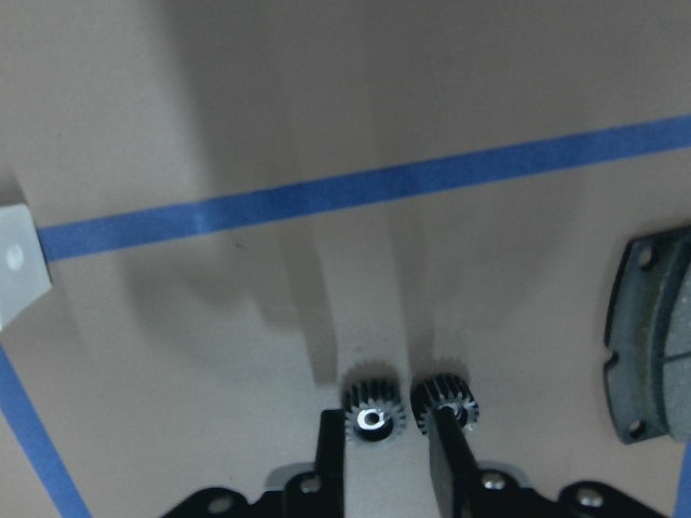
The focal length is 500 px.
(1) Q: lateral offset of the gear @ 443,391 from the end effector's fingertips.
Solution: right 1.9 centimetres
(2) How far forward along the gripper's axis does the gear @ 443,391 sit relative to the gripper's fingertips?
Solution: roughly 0.9 centimetres
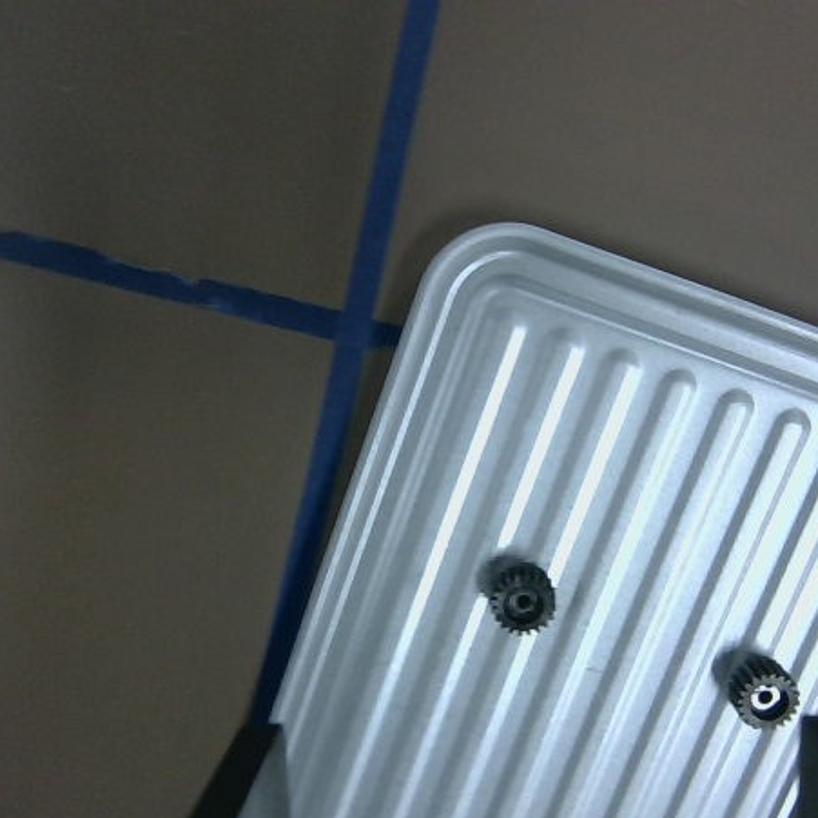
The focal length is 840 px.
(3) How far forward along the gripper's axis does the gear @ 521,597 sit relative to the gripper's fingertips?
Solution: roughly 12.3 centimetres
